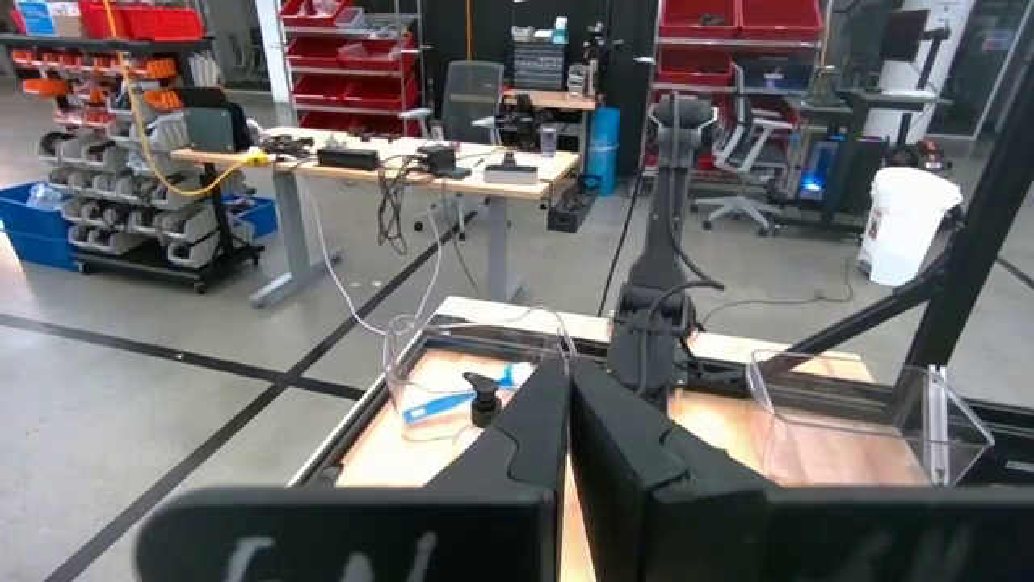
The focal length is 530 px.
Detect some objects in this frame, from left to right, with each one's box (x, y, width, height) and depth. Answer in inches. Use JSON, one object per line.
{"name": "blue plastic bin", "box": [0, 183, 76, 87], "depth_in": 115.9}
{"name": "blue plastic bin", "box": [223, 194, 55, 45], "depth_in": 133.8}
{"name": "red storage bin", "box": [286, 36, 58, 34], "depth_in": 188.7}
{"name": "red storage bin", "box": [292, 74, 59, 31], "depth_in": 194.1}
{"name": "red storage bin", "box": [336, 37, 81, 37], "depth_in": 180.9}
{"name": "red storage bin", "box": [343, 78, 74, 34], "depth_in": 189.5}
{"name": "office chair", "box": [399, 61, 105, 180], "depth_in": 138.1}
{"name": "blue barrel", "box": [586, 108, 34, 88], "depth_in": 172.8}
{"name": "red storage bin", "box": [658, 47, 75, 39], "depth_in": 164.4}
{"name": "office chair", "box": [691, 65, 102, 171], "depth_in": 153.0}
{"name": "clear plastic bin", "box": [745, 351, 249, 136], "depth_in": 29.6}
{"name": "white trash can", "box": [858, 167, 105, 119], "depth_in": 116.2}
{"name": "black monitor", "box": [879, 10, 50, 53], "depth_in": 132.5}

